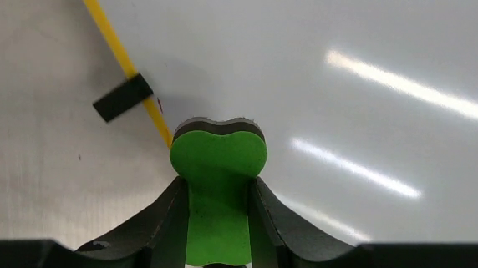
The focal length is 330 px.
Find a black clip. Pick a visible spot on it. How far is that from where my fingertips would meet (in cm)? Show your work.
Where the fingertips would meet: pixel (218, 183), depth ≈ 14.9 cm
Black clip: pixel (124, 97), depth ≈ 19.1 cm
Ahead = object depth - fingertip depth = 19.1 - 14.9 = 4.2 cm
Right of the fingertips ≈ -5.6 cm
Down from the fingertips ≈ -4.5 cm
Total distance = √(ahead² + right² + down²) = √(4.2² + (-5.6)² + (-4.5)²) = 8.3 cm
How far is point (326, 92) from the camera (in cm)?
18.4
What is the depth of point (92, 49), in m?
0.20
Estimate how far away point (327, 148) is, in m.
0.20
